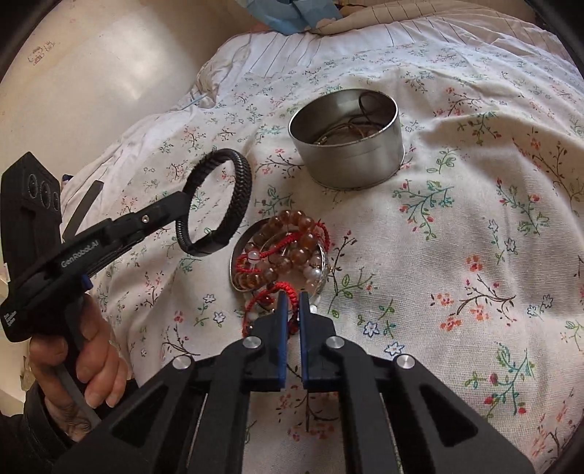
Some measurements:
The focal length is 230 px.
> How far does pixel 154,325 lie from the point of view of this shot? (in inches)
Around 6.7 in.
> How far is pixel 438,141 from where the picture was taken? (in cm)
Around 15.5 cm.
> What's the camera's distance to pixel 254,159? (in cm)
Around 23.3 cm.
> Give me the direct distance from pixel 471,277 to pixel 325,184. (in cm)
Around 14.0 cm.
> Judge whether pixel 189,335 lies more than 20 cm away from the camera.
No.
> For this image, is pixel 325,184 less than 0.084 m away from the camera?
No.
